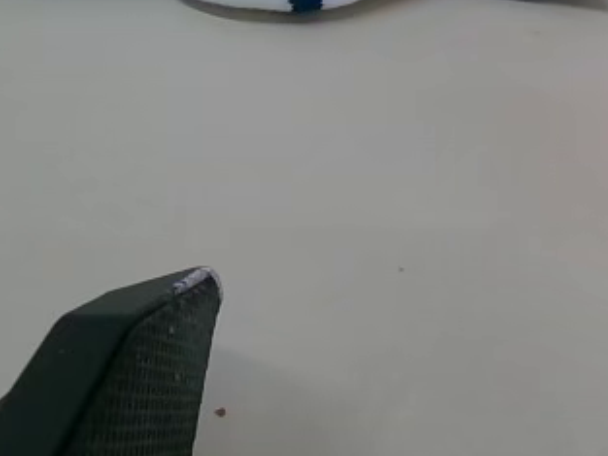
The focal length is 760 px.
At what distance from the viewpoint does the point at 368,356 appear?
13.9cm

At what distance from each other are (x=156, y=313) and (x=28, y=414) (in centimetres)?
1.9

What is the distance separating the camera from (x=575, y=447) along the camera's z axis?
12.8 centimetres

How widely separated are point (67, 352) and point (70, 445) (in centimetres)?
1.2

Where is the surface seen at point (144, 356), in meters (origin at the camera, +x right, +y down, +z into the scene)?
(-0.016, 0.013, 0.079)

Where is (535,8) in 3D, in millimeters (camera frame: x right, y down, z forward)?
(75, -72, 239)

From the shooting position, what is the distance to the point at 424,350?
0.460ft

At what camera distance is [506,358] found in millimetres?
139

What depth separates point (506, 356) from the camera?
140 millimetres

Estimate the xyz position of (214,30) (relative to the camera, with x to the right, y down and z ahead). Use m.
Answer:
(-0.024, -0.053, 0.210)

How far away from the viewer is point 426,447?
0.128 metres

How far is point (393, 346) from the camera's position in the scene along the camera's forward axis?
0.141 m

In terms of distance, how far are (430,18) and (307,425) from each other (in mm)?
143

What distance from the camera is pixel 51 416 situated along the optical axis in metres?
0.066

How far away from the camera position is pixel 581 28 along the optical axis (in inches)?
9.15
